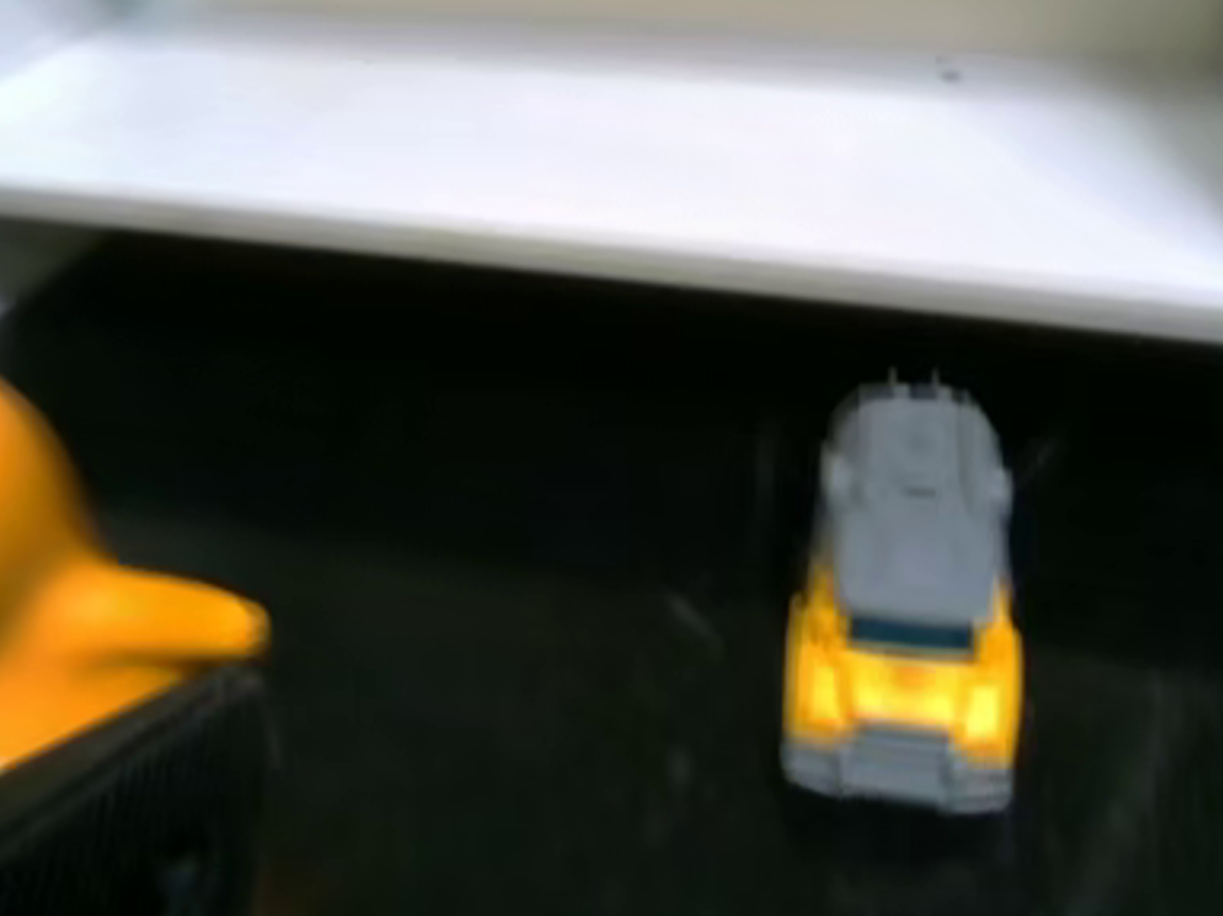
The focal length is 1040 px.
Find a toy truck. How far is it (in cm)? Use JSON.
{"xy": [905, 646], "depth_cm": 25.7}
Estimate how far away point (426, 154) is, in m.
0.385
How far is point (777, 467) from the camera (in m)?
0.387
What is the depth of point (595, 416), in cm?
41.2
